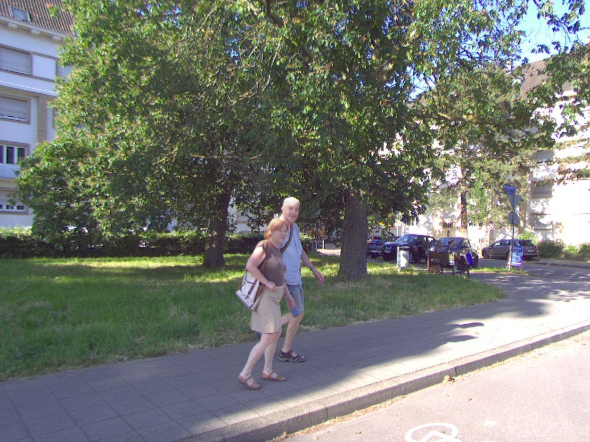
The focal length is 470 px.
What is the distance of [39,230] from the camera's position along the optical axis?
507 inches

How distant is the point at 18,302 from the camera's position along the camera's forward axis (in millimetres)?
7686

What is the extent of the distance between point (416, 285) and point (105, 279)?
7.69 m

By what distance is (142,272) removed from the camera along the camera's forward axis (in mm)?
14270

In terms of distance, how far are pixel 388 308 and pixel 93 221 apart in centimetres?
845

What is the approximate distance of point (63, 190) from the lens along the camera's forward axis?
42.3ft

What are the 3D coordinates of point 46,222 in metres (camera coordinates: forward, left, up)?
(13.35, 6.99, -0.05)

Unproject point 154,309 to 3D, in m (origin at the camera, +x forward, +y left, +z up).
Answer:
(7.19, 2.14, -1.32)

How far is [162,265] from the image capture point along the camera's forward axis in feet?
54.7

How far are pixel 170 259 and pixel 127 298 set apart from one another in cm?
1225

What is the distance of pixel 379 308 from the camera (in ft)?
27.4

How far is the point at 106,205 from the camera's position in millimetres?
11594

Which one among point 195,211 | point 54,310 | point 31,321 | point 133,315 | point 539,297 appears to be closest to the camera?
point 31,321

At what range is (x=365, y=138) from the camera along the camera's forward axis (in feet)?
37.1

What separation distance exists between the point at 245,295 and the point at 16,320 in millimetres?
3575

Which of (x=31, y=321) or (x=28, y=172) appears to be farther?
(x=28, y=172)

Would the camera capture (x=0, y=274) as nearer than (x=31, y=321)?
No

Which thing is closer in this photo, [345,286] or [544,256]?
[345,286]

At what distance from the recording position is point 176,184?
1942cm

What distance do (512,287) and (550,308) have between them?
10.8 ft

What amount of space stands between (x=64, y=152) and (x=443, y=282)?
10.5 m

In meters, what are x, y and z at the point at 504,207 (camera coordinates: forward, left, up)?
(43.94, -19.93, 1.25)

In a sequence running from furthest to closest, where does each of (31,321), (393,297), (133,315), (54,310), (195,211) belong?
(195,211)
(393,297)
(54,310)
(133,315)
(31,321)
